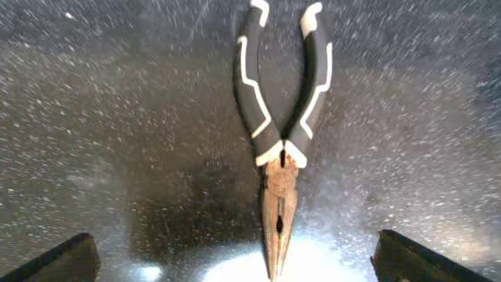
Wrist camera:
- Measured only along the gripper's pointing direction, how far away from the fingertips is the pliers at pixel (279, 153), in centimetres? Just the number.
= 7.7
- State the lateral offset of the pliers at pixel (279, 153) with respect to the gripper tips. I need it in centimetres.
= right: 2.4
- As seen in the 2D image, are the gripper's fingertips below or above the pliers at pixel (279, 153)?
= below
